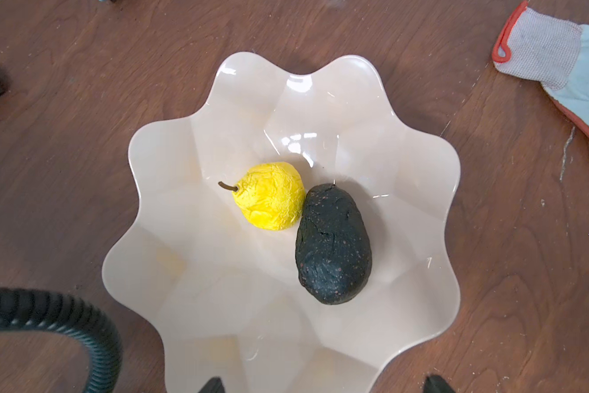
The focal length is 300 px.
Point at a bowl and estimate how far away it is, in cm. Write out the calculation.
Pixel: (436, 183)
Edge pixels: (138, 209), (450, 263)
Span in the image = √((450 − 138)² + (263 − 209)²) = 317 px
Actual span ≈ 23.5 cm
Depth = focal length × actual span ÷ span in the image = 300 × 23.5 ÷ 317 = 22.2 cm
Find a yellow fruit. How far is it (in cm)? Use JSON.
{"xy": [271, 196], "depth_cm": 22.9}
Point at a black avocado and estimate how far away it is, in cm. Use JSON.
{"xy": [333, 243], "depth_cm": 20.8}
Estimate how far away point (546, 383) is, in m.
0.237
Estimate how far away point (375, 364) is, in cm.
20.2
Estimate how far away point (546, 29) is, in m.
0.285
